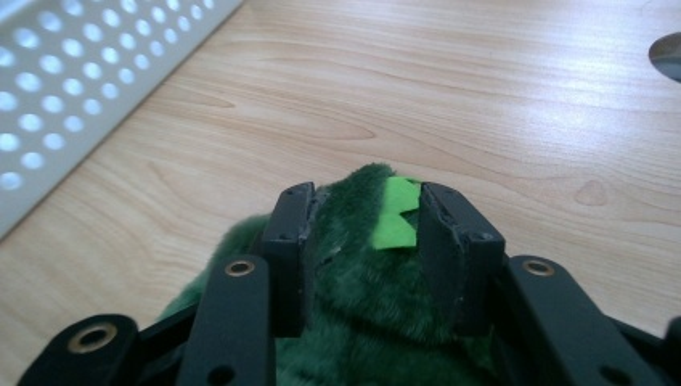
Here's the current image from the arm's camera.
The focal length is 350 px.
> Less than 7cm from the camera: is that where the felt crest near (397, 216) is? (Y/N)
N.
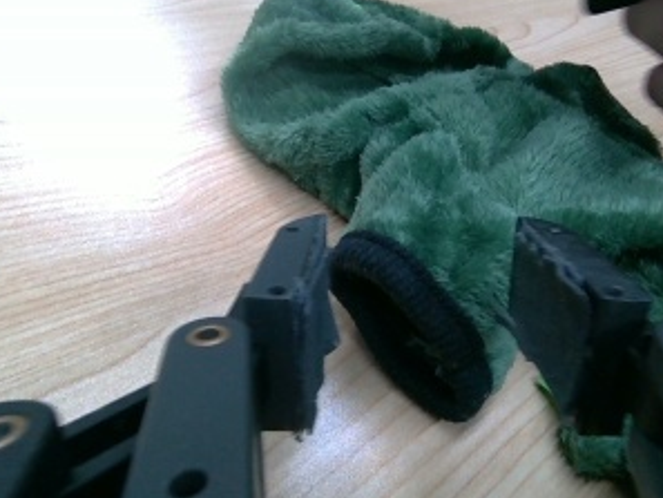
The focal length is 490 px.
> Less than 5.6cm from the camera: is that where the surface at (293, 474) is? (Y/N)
N.
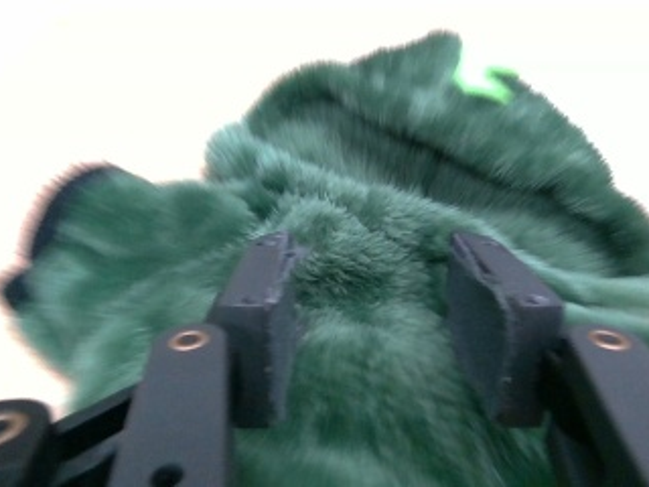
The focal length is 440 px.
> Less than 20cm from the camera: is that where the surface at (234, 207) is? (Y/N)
Y.
